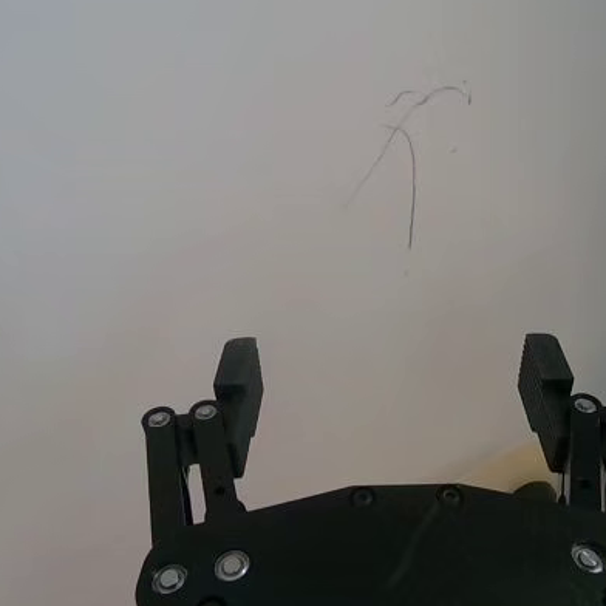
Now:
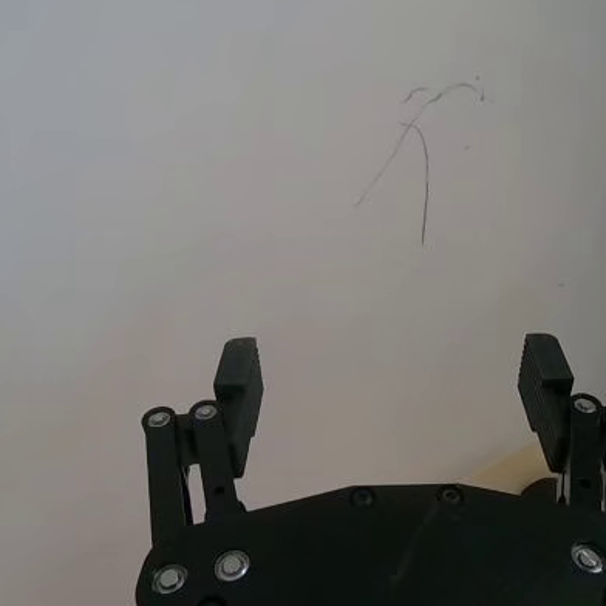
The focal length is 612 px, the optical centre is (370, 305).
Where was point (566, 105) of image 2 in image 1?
[553, 109]
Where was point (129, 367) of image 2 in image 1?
[113, 371]
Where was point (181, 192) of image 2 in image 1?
[166, 194]
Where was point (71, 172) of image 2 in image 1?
[54, 173]
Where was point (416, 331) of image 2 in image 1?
[405, 334]
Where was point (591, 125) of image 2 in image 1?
[578, 129]
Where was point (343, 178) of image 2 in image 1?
[331, 180]
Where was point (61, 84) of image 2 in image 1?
[43, 84]
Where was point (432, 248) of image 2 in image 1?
[420, 250]
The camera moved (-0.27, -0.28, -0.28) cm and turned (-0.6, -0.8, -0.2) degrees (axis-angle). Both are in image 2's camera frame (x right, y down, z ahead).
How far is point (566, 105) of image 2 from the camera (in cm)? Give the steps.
In image 1: (553, 109)
Lens distortion: small
Without the rotation = (553, 109) rotated by (0.6, 0.8, 0.2) degrees = (564, 102)
Shift in y = 102 - 105 = -3 px, too small to triangulate
Estimated depth ≈ 64.4 cm
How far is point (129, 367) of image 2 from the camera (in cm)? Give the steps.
In image 1: (113, 371)
Lens distortion: small
Without the rotation = (113, 371) rotated by (0.6, 0.8, 0.2) degrees = (123, 363)
Shift in x = 123 - 129 = -6 px, too small to triangulate
Estimated depth ≈ 41.4 cm
